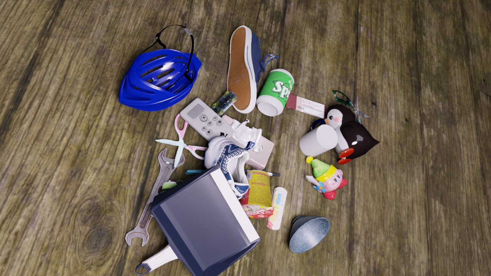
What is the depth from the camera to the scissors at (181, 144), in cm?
97.2
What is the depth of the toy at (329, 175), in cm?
110.0
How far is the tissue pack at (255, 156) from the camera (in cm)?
102.5
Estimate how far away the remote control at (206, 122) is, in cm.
98.0
